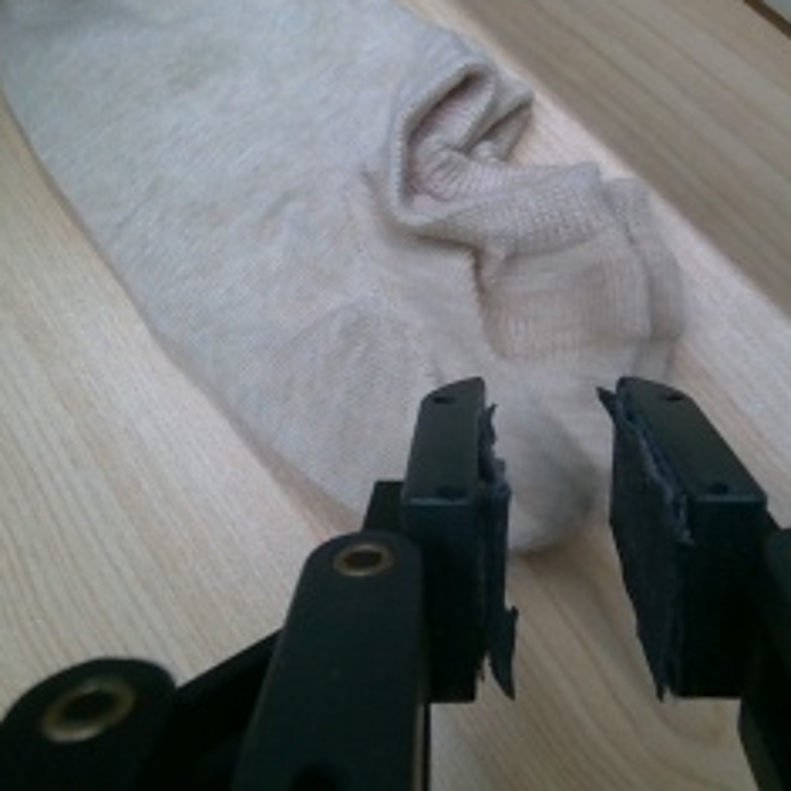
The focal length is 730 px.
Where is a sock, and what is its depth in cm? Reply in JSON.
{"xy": [270, 126], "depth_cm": 16.2}
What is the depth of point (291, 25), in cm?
16.9
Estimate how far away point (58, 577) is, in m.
0.14
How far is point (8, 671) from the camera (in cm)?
13.6
